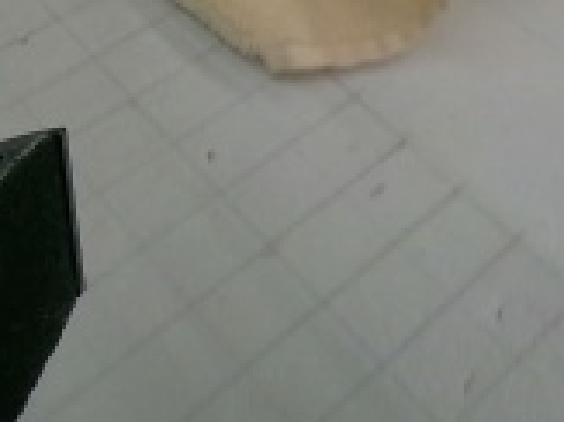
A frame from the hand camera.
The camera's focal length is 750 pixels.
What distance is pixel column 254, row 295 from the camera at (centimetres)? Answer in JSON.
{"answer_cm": 17.9}
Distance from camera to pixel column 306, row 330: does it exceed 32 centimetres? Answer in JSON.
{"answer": false}
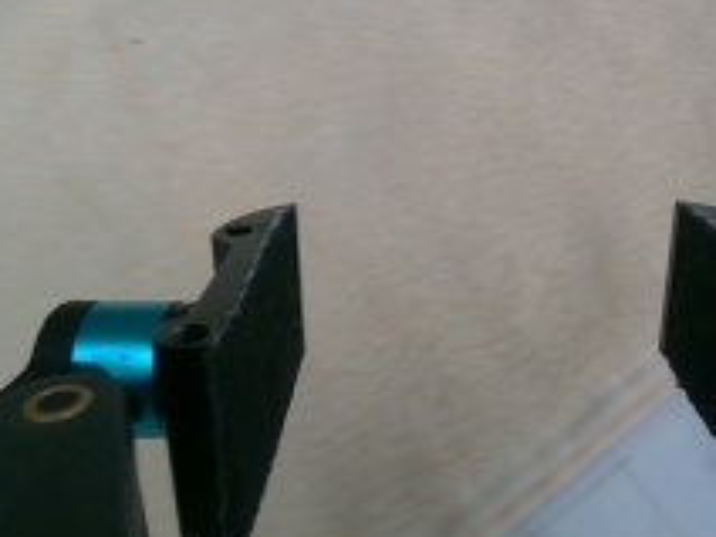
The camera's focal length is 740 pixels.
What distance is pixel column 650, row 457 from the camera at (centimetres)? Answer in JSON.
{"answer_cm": 14.5}
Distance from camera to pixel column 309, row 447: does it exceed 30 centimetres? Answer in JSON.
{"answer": false}
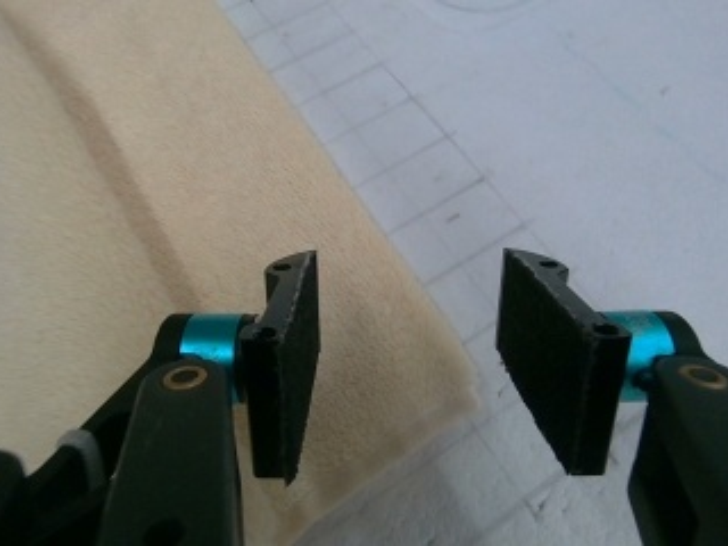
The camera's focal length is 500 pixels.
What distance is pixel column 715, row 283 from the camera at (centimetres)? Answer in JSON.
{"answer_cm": 14.1}
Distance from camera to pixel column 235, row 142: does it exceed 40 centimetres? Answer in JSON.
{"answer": false}
